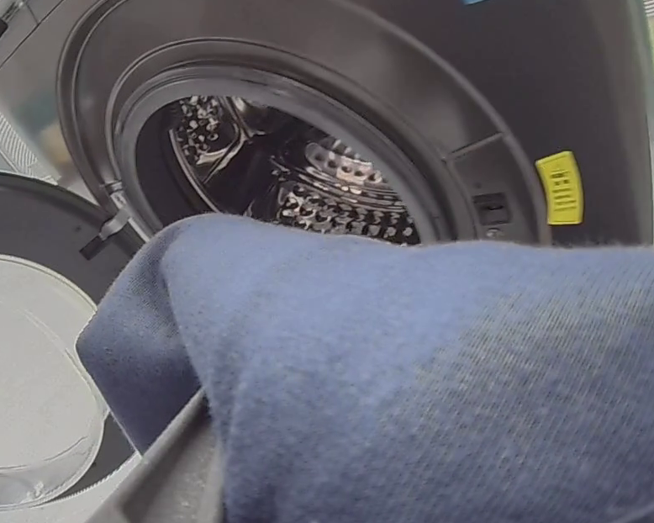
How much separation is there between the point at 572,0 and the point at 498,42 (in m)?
0.040

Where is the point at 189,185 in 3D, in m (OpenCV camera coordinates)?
(-0.163, -0.086, 0.499)

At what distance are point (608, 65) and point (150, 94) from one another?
0.997 ft

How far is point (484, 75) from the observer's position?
202 mm

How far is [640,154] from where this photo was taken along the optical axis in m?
0.205

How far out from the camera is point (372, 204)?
0.641 meters

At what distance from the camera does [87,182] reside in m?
0.448

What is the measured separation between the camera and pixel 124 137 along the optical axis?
14.02 inches

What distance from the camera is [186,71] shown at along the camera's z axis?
0.271 m

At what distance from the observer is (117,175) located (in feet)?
1.390

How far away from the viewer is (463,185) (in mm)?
274

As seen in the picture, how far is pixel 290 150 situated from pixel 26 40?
464mm

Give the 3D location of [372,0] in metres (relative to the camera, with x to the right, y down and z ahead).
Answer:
(0.025, -0.126, 0.188)

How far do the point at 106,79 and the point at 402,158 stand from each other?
249mm

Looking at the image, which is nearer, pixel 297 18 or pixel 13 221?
pixel 297 18

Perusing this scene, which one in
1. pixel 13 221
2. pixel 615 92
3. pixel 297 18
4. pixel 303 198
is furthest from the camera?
pixel 303 198

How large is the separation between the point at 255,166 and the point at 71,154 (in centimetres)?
31.5

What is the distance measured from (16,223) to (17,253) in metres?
0.034

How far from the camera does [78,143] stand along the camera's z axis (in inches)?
15.87

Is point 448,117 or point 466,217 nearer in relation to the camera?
point 448,117

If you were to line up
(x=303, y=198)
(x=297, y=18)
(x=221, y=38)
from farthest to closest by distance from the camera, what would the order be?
(x=303, y=198)
(x=221, y=38)
(x=297, y=18)

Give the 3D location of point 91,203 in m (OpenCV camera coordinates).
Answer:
(-0.266, -0.056, 0.451)

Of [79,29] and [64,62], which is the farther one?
[64,62]
